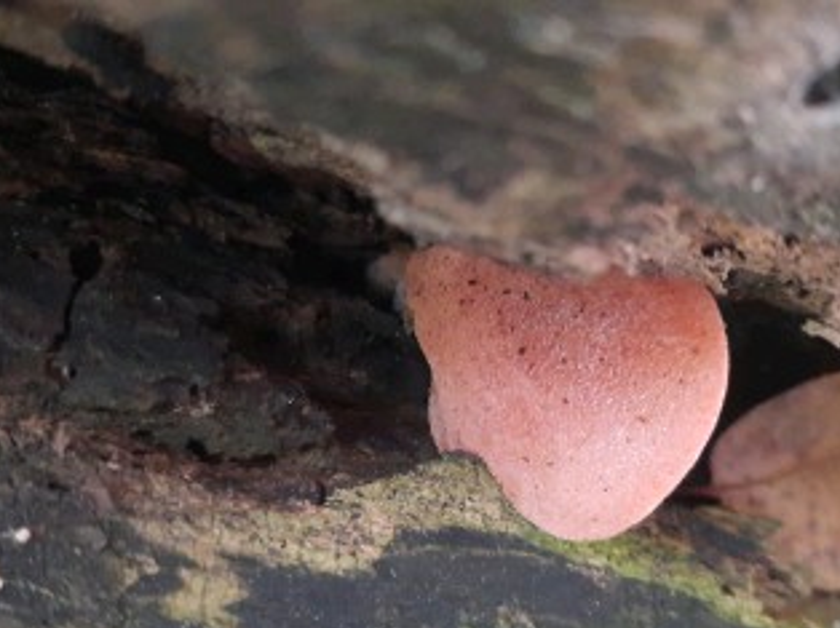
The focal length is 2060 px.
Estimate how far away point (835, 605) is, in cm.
41.7
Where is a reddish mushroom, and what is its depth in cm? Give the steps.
Location: (568, 383)
Edges: (407, 300), (702, 447)
Span in pixels = sqrt((702 - 407)**2 + (447 - 300)**2) = 330 px
Real span ~ 5.5 cm
Distance = focal length * real span / span in pixels = 2060 * 5.5 / 330 = 34.3 cm
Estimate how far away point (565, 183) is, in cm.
24.7
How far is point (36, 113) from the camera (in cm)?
30.5
